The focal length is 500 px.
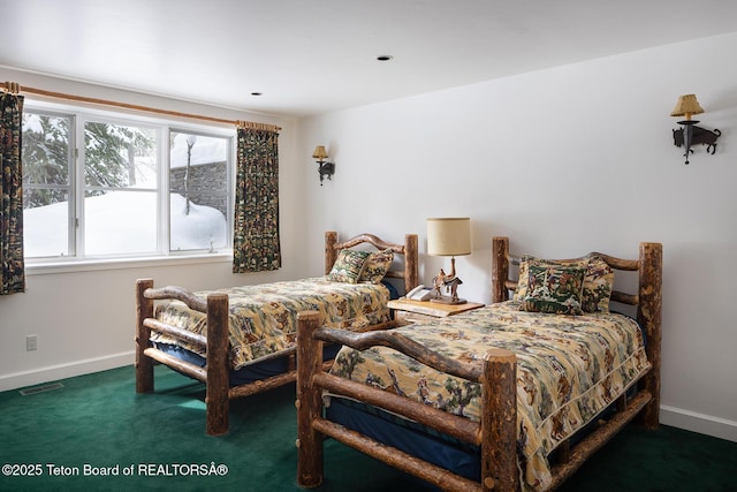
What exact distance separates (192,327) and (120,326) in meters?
1.47

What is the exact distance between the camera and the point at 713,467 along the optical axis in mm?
2639

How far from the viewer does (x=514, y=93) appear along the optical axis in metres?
3.91

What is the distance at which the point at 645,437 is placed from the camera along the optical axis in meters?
3.03

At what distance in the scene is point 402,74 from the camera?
3.88m

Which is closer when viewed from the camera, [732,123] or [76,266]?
[732,123]

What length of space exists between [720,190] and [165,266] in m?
4.35

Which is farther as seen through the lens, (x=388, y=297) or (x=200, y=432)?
(x=388, y=297)

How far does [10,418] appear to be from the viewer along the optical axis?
3203 millimetres

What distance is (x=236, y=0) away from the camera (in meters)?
2.54

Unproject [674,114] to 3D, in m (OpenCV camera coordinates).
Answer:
(1.81, -0.78, 2.96)

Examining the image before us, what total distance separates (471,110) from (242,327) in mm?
2555

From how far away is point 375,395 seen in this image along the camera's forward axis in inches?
84.2

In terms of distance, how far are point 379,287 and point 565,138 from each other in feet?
6.28

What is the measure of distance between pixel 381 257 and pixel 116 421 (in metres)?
2.48

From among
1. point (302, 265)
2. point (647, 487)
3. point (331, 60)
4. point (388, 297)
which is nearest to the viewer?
point (647, 487)

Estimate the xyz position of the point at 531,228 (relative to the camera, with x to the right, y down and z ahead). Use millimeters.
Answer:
(1246, -132, 3822)

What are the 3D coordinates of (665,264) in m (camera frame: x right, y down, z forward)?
(1.90, 0.12, 3.20)

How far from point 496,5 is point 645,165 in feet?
4.96

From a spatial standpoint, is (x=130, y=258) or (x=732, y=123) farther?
(x=130, y=258)

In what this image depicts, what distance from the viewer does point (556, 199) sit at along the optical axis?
368 cm

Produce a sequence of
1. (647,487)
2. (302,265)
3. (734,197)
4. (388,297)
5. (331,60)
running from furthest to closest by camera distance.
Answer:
(302,265) > (388,297) > (331,60) > (734,197) > (647,487)

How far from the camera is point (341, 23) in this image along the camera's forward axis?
284cm
